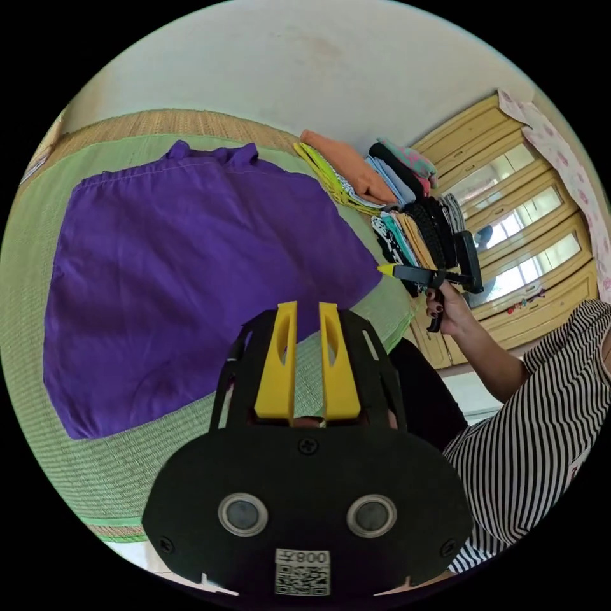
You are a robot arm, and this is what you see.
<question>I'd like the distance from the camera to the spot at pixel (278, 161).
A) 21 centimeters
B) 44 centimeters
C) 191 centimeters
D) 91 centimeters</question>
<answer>B) 44 centimeters</answer>
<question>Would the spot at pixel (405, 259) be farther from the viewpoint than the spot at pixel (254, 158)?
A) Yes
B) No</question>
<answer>A) Yes</answer>
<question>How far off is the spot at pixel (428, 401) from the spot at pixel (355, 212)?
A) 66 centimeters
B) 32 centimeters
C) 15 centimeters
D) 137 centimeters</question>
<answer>A) 66 centimeters</answer>
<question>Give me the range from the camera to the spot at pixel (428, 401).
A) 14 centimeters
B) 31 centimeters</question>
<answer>B) 31 centimeters</answer>
